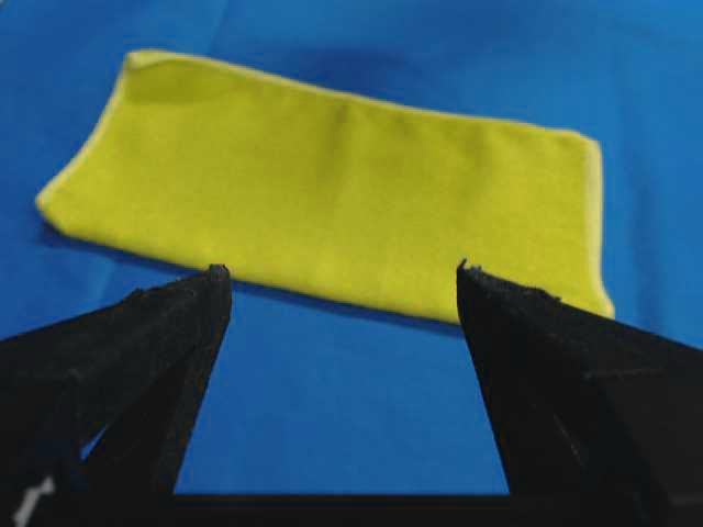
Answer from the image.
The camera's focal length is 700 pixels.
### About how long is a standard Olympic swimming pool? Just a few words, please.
About 50 metres

### Do you think the spot at 260,278 or the spot at 670,403 is closer to the camera?
spot at 670,403

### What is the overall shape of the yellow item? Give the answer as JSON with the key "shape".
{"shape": "rectangle"}

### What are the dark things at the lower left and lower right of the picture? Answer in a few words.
The gripper's fingers

### Which is nearer to us in this shot, the spot at 599,18 or the towel at 330,199?
towel at 330,199

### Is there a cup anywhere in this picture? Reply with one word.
No

### What distance separates the spot at 278,139 from the camera? Measure in centimeters. Leave out the unit.
39.4

